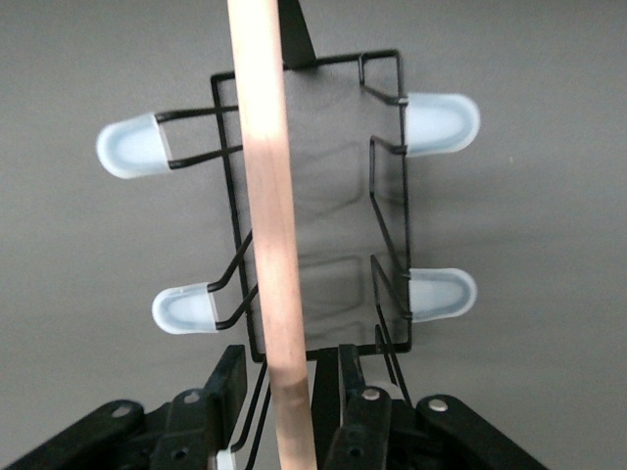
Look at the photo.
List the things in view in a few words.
Wooden stick, black wire rack with whitish caps, black gripper, grey surface
I want to know how far the rod at column 275, row 225 is from the camera. Reply in plain English.
It's 11.2 cm away.
Range to pixel column 52, row 212? Reply in plain English.
30.3 cm from the camera.
Please report the distance between the lens and pixel column 274, row 258. Reply in plain English.
Estimated at 11.5 cm.
How far back from the lens is pixel column 530, row 438? Reply in plain English.
That's 33.0 cm.
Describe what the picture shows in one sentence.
A pale wooden stick runs vertically in front of a black wire rack with translucent whitish caps on its prongs, on a plain grey surface, with black gripper parts at the bottom edge.
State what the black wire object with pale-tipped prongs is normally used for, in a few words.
Probably holding or drying items
